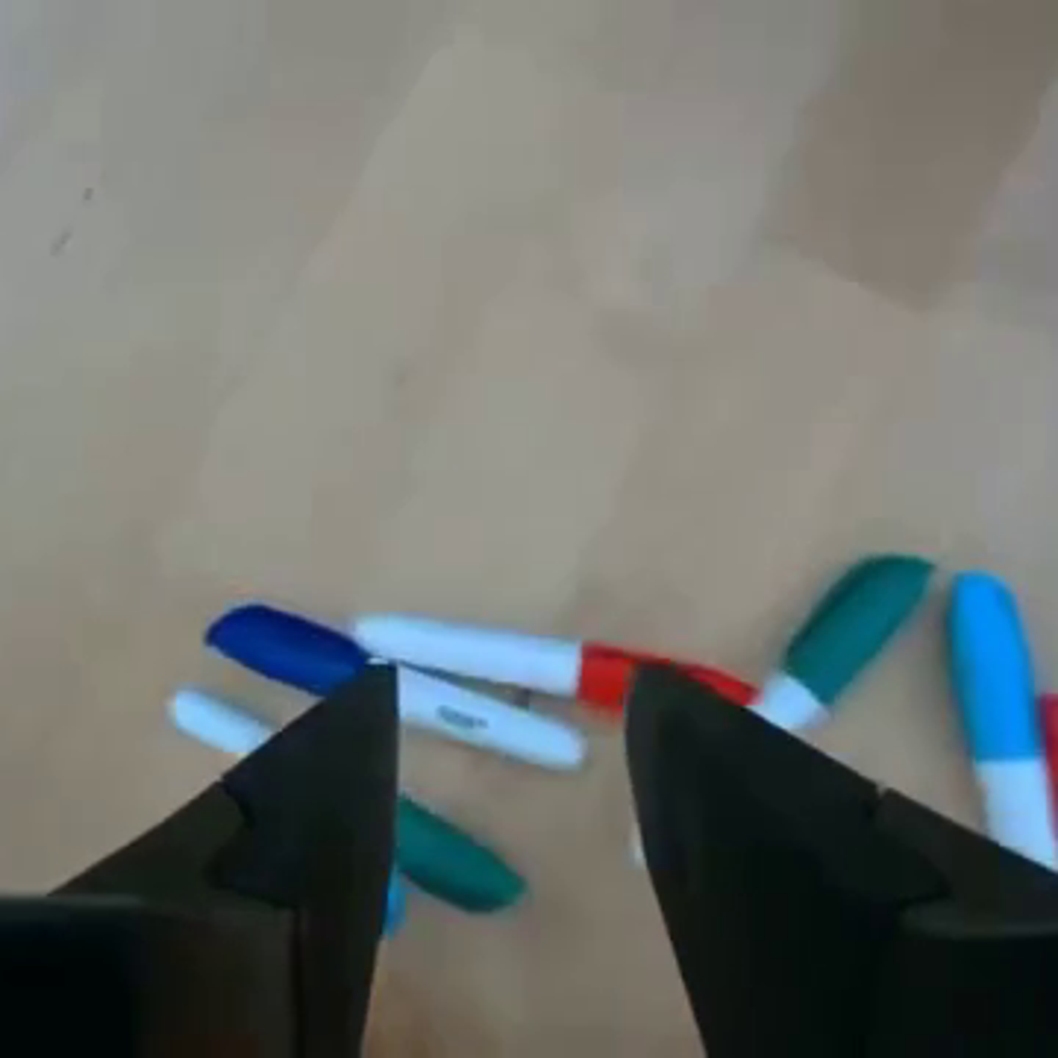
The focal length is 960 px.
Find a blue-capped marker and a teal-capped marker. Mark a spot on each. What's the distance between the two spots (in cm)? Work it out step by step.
Blue-capped marker: pixel (991, 671), depth ≈ 20.2 cm
Teal-capped marker: pixel (868, 603), depth ≈ 20.5 cm
Gap in the image plane ≈ 2.9 cm
Depth gap = 20.5 − 20.2 = 0.3 cm
Total distance = √(gap in the image plane² + depth gap²) = √(2.9² + 0.3²) = 2.9 cm
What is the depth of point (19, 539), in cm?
24.8
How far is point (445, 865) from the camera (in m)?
0.210
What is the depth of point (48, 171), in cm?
26.8
